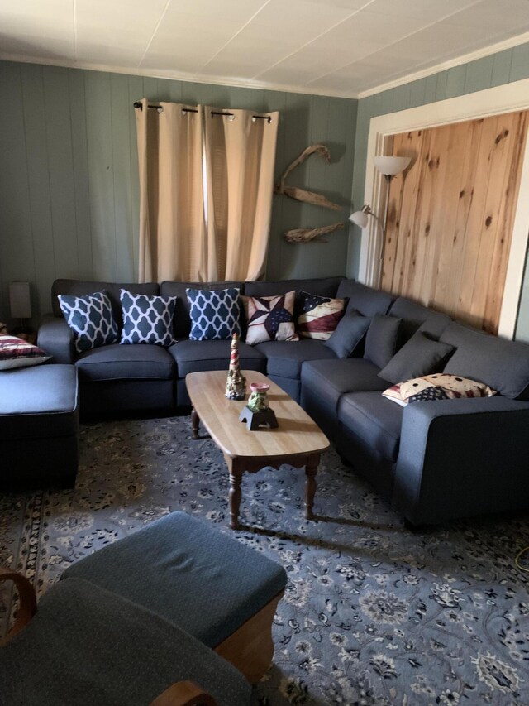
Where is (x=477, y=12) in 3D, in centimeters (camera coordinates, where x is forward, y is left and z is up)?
(264, -99, 158)

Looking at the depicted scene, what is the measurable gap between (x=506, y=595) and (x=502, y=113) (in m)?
2.57

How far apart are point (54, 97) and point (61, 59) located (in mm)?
264

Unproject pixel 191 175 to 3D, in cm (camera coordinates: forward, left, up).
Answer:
(444, 57, 139)

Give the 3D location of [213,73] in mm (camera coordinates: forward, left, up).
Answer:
(4191, 377, 2070)

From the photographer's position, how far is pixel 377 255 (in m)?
4.66

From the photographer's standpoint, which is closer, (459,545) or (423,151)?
(459,545)

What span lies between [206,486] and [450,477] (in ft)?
4.08

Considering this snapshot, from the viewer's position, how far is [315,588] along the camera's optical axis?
2262 mm

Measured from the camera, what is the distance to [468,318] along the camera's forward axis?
367 centimetres

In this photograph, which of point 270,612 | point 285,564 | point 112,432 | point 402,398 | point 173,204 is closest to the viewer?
point 270,612

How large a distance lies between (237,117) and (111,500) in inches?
120

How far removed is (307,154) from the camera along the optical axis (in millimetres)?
4699

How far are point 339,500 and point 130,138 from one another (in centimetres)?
308

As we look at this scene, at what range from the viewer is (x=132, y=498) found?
2.87 m

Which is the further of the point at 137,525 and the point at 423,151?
the point at 423,151

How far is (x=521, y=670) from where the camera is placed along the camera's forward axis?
1.91 meters

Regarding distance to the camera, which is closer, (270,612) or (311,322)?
(270,612)

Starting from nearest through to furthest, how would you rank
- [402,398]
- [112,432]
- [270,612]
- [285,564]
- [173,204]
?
1. [270,612]
2. [285,564]
3. [402,398]
4. [112,432]
5. [173,204]

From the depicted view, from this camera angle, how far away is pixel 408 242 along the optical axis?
14.0ft

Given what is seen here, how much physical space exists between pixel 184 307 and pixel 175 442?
1.22m

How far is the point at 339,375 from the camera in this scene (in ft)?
11.3

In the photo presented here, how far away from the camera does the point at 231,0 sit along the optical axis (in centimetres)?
260
